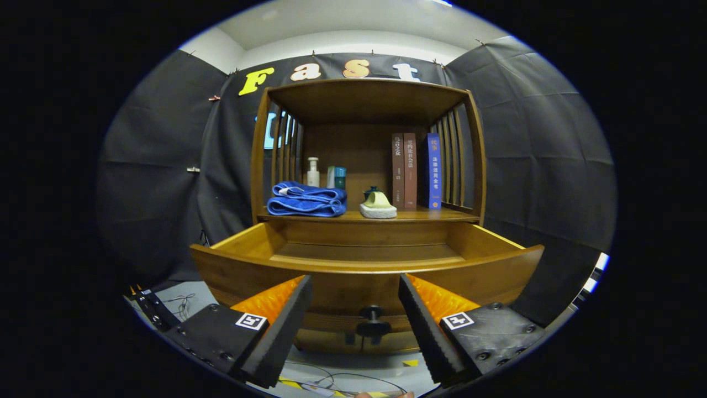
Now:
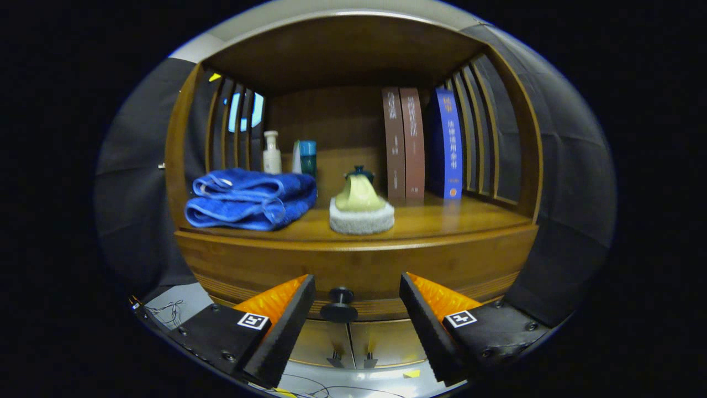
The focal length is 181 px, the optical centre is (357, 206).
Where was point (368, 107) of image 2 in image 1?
[381, 142]
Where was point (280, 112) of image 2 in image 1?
[315, 140]
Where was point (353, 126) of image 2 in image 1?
[370, 156]
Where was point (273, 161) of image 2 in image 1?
[315, 179]
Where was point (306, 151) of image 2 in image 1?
[339, 174]
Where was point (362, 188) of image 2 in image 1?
[381, 198]
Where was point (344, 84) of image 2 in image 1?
[364, 123]
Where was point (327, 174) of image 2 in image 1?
[349, 191]
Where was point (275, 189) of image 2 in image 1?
[332, 196]
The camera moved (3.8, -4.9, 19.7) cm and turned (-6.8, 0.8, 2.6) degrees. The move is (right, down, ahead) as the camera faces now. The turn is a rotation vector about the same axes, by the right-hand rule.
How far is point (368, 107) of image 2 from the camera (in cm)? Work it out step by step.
Same point in image 1: (381, 142)
Lens distortion: too large to triangulate
Depth ≈ 45.3 cm
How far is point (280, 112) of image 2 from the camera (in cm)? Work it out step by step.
Same point in image 1: (315, 140)
Lens distortion: too large to triangulate
Depth ≈ 45.4 cm
